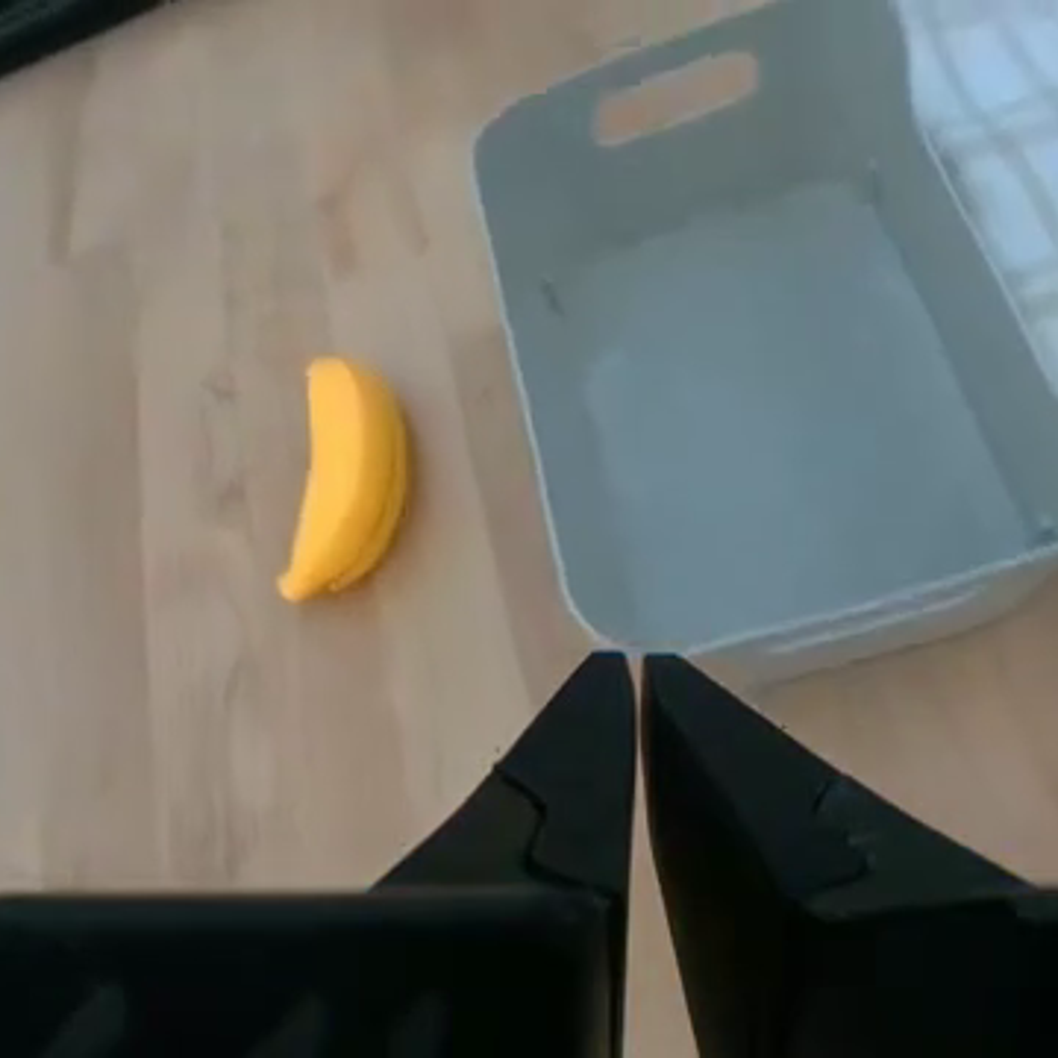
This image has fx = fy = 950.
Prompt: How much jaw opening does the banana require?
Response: Close to 38 millimetres.

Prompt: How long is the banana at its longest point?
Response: That's around 84 millimetres.

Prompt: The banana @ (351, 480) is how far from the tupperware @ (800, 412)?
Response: The distance is about 155 millimetres.

